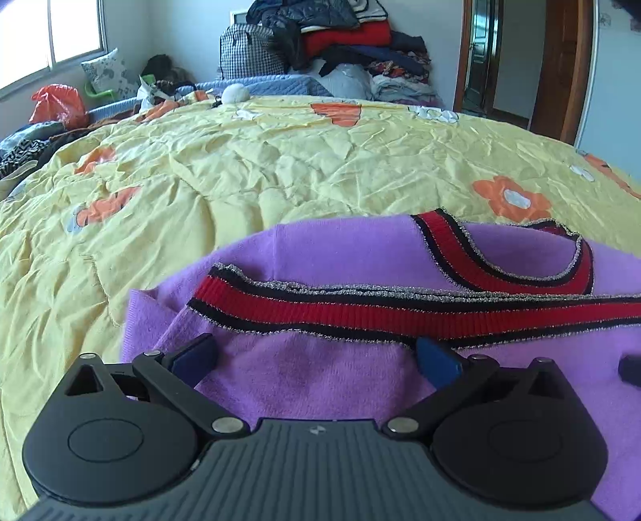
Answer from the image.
Checking: how far is the neckline seen at x=521, y=257 from my camera right now?
17.5 cm
What is the distance between the camera and the small purple knit sweater seen at x=320, y=373?
12.9 cm
Along the viewing direction, how far away is the yellow flowered quilt seen at x=280, y=168?
29.0 cm
What is the depth value of the spot at x=462, y=93?
181.4 cm
